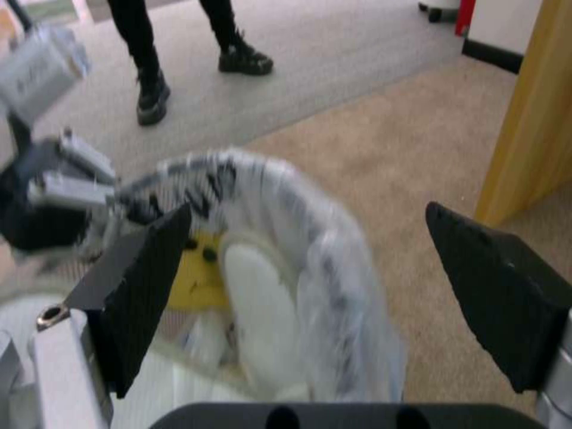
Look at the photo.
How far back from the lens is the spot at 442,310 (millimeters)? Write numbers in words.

Five hundred fourteen millimetres

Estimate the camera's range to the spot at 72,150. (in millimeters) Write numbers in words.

Two hundred sixteen millimetres

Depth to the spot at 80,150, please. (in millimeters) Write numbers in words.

Two hundred twenty-three millimetres

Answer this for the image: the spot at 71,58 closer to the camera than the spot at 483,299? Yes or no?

No

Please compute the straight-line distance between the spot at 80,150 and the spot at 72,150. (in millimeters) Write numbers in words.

Seven millimetres

